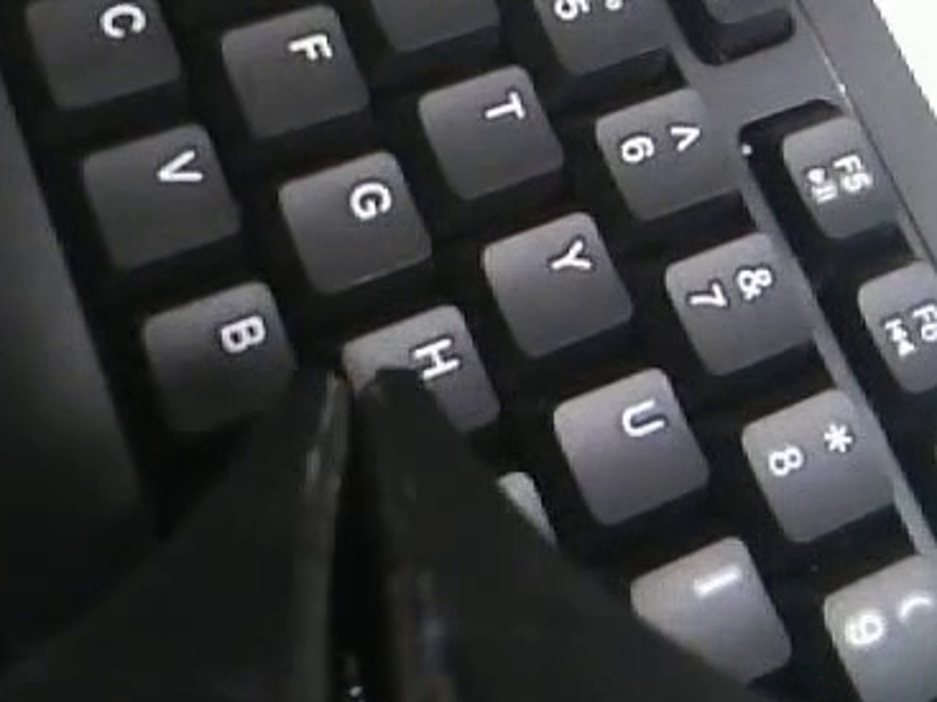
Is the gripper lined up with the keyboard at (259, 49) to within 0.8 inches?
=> Nope.
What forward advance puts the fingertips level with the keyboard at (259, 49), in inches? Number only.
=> 1.5
